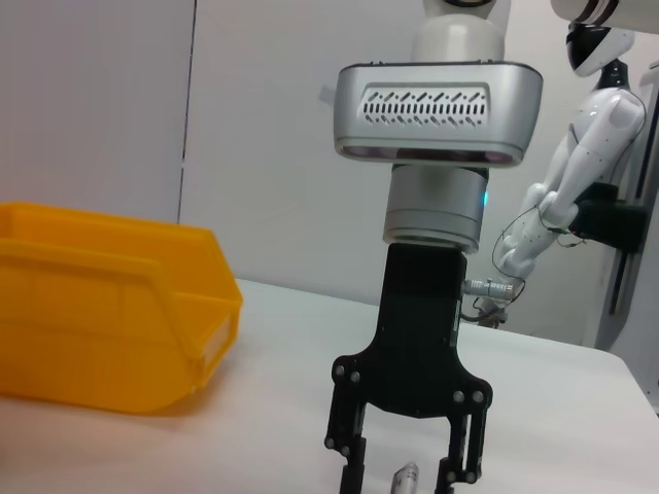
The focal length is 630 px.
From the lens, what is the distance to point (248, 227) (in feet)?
2.862

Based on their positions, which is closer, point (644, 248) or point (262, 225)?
point (262, 225)

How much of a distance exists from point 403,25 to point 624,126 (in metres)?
1.227

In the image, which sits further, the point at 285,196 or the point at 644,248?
the point at 644,248

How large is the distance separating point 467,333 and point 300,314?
0.664 ft

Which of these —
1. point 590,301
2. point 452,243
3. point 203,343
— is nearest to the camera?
point 452,243

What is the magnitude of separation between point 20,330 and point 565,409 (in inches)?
18.09

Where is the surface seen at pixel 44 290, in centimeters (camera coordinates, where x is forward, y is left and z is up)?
(43.6, 19.1, -2.8)

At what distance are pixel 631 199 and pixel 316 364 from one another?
1.675m

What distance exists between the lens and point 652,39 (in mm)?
2315

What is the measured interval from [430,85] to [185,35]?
63.3 cm

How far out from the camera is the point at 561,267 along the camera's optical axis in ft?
7.690

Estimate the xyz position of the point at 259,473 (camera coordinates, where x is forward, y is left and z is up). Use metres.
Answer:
(0.405, 0.040, -0.145)

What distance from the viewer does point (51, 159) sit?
0.623 metres

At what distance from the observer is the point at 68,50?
2.031 ft

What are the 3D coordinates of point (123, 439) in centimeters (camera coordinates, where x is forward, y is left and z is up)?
(42.5, 13.4, -12.8)

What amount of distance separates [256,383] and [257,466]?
131 mm

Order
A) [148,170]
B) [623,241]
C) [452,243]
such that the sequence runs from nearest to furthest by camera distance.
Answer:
[452,243] → [148,170] → [623,241]

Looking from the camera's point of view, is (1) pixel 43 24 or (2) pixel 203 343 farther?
(1) pixel 43 24

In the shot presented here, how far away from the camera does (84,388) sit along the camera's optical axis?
453mm

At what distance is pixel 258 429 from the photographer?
1.515ft

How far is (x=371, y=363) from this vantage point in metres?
0.328

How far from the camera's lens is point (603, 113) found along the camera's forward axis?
1.791 metres
